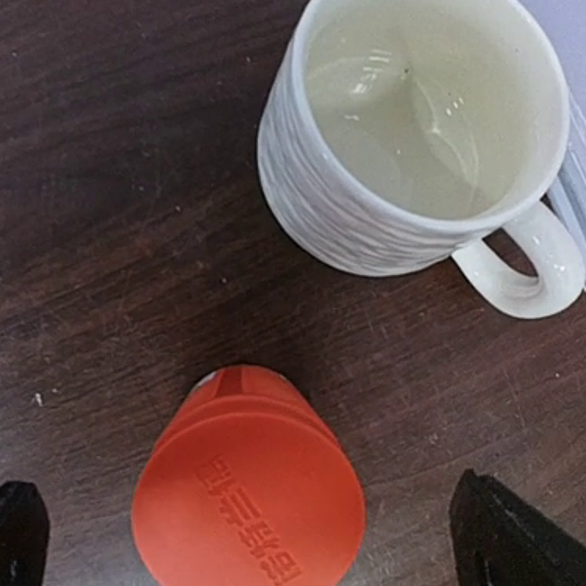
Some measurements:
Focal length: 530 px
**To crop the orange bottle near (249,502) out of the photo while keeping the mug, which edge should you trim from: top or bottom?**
bottom

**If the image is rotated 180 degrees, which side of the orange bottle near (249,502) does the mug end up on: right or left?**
left

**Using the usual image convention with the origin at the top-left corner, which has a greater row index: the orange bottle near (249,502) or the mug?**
the orange bottle

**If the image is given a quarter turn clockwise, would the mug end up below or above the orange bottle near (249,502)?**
below

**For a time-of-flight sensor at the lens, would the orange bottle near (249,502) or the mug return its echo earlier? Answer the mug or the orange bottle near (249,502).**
the orange bottle

